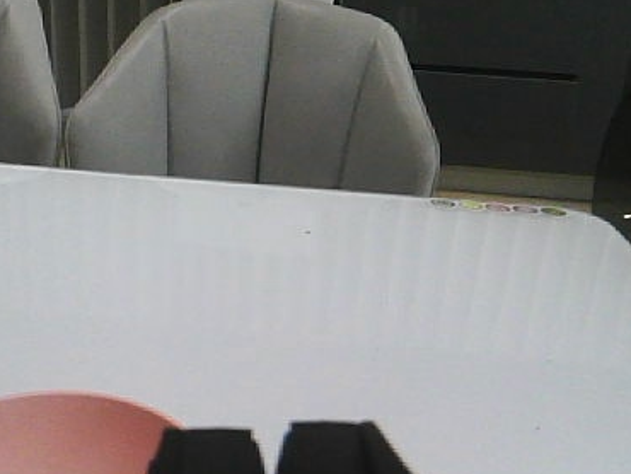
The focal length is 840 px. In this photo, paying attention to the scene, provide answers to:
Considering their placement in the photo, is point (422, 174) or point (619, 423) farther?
point (422, 174)

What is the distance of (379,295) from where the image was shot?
2.119 feet

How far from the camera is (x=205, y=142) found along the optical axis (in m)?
1.15

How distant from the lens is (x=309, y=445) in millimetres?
111

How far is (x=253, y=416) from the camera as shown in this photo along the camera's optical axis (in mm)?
475

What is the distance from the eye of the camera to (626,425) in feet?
1.67

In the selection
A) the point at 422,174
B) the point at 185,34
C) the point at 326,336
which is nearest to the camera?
the point at 326,336

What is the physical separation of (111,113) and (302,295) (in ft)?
1.81

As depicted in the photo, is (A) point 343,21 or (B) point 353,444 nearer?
(B) point 353,444

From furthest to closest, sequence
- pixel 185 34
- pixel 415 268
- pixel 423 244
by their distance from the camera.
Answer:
pixel 185 34
pixel 423 244
pixel 415 268

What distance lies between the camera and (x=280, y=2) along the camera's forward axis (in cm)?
116.9

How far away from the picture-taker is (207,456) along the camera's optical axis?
0.339 feet

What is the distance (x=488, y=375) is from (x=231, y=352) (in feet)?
0.54

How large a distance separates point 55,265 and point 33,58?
0.53 m

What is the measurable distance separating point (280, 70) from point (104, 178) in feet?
1.24

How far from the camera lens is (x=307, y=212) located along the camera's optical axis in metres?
0.81

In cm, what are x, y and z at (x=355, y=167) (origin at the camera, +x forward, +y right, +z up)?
(110.5, 5.2, 9.0)

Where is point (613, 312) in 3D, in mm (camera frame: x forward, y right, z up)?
(659, 225, -58)

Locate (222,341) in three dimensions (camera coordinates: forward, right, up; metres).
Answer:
(0.553, -0.062, -0.070)

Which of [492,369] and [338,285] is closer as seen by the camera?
[492,369]

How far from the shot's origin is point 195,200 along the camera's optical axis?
81.4 centimetres

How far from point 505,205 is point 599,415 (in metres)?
0.39

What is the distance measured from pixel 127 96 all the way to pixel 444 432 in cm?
74.9
